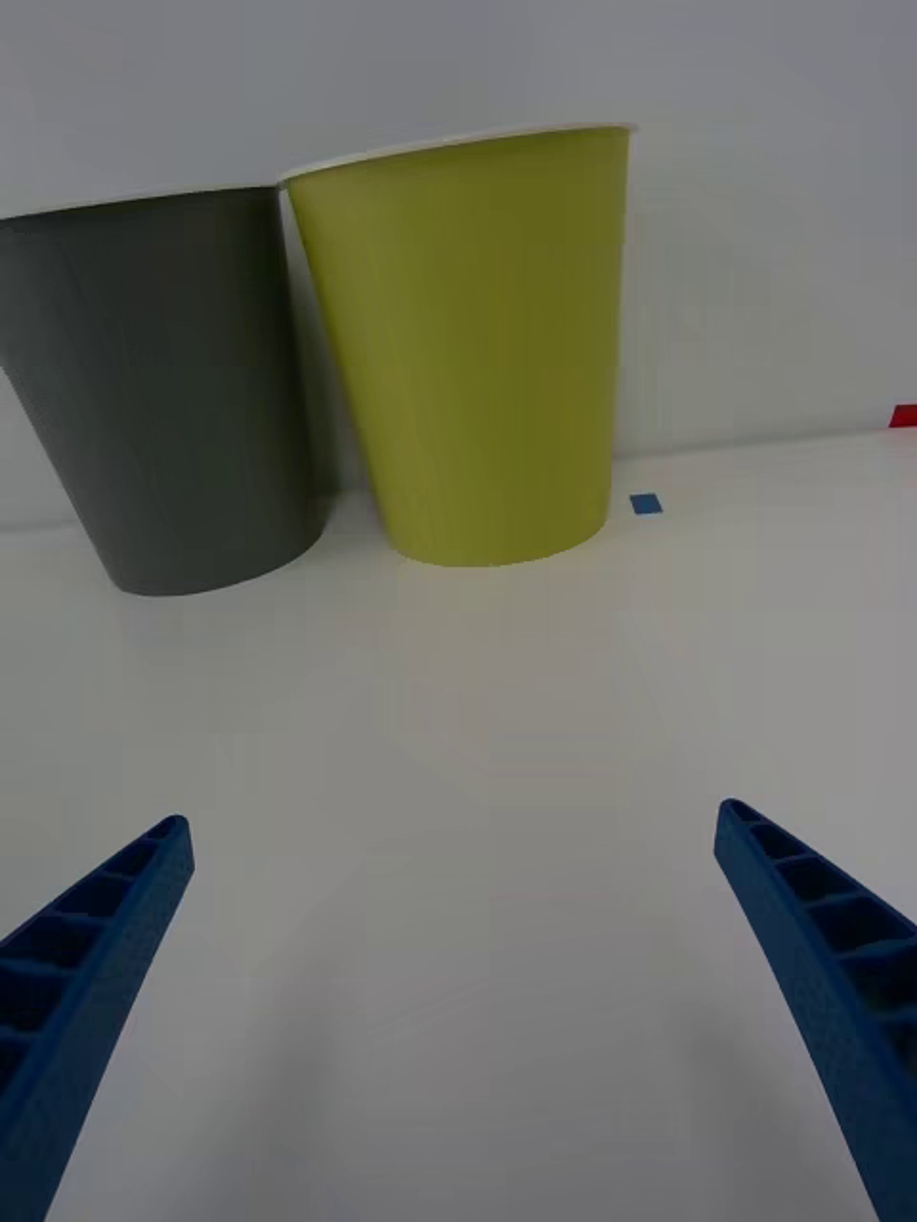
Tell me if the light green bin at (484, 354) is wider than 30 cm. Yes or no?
No.

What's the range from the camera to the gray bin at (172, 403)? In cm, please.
From the viewpoint of this photo, the gray bin at (172, 403) is 42.7 cm away.

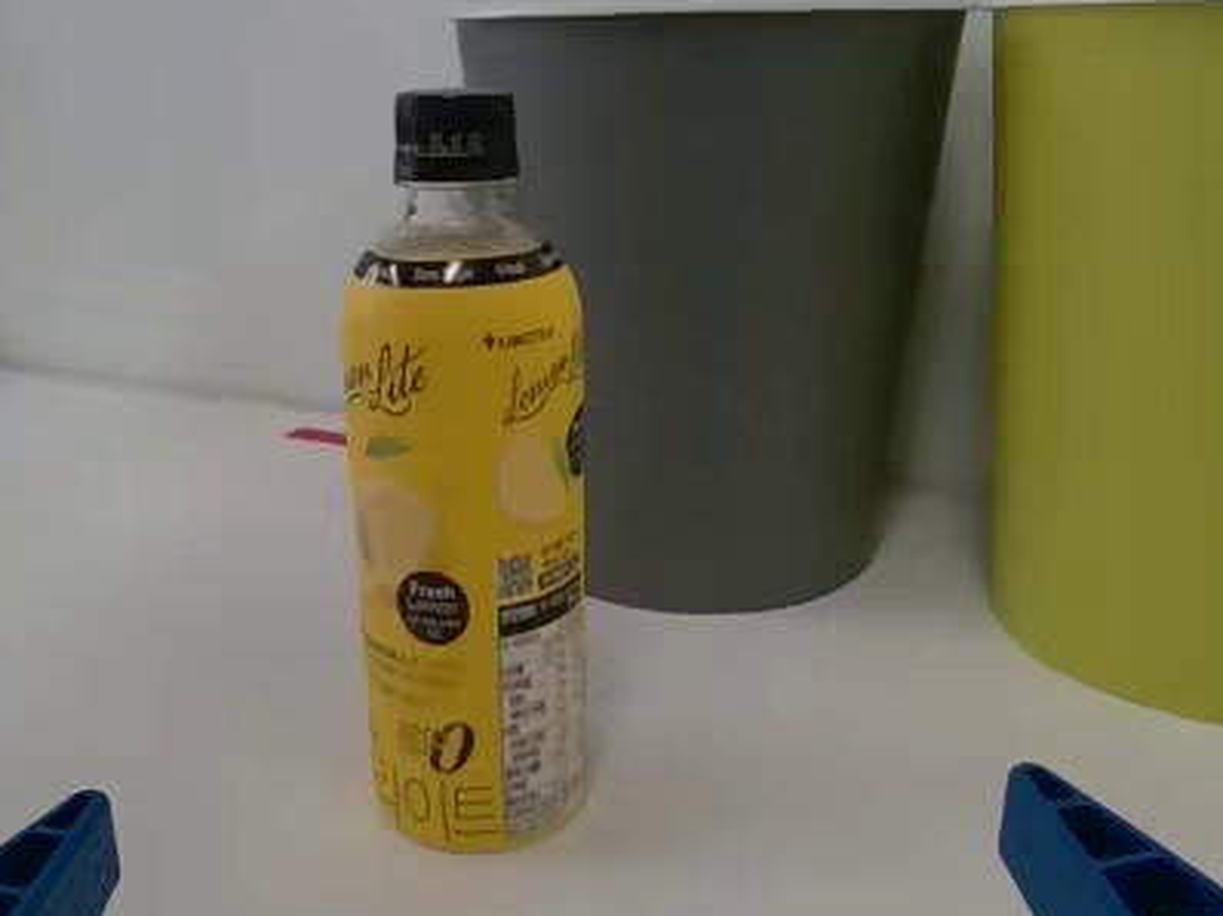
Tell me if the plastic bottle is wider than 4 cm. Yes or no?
Yes.

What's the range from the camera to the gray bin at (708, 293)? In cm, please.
From the viewpoint of this photo, the gray bin at (708, 293) is 42.4 cm away.

